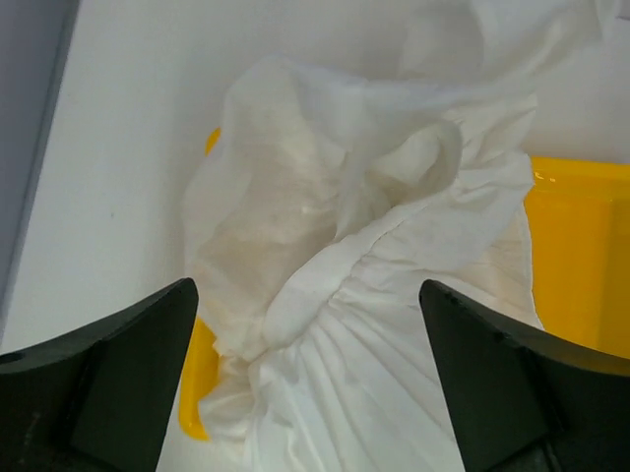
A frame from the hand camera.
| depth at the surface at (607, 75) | 34.6 centimeters. |
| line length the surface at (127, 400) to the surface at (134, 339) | 1.5 centimeters. |
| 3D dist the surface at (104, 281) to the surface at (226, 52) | 24.4 centimeters. |
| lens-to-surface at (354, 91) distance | 24.0 centimeters. |
